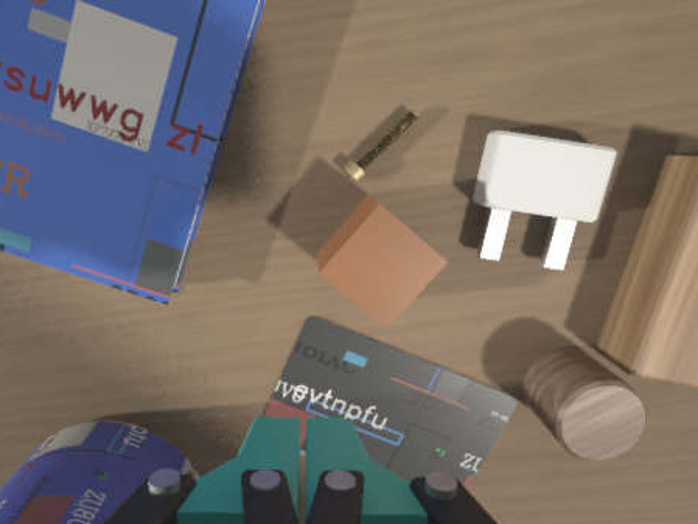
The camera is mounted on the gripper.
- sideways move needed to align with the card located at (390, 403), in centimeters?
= 3.3 to the right
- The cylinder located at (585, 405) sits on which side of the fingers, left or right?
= right
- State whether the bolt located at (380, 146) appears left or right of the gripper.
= right
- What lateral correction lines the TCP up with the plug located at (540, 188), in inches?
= 2.9 to the right
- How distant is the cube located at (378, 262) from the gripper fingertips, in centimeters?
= 7.0
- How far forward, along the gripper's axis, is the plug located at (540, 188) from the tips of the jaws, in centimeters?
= 7.5
